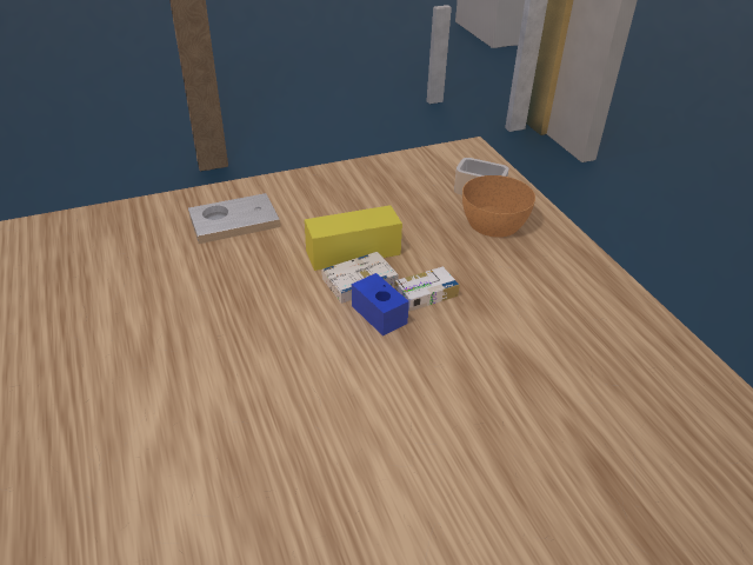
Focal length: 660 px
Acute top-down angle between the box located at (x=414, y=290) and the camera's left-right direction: 26°
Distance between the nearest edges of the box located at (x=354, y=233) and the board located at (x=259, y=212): 8.2 cm
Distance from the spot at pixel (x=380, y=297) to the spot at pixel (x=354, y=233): 12.6 cm
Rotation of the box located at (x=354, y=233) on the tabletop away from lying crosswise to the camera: 18°
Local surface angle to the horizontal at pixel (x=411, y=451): 0°
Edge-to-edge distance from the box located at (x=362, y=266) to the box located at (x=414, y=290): 1.4 cm
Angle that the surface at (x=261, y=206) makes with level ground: 2°
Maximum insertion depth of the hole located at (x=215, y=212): 1.3 cm
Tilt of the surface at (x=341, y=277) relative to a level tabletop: 0°
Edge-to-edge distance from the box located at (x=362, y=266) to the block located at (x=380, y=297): 0.6 cm
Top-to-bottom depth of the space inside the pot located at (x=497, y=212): 5.4 cm
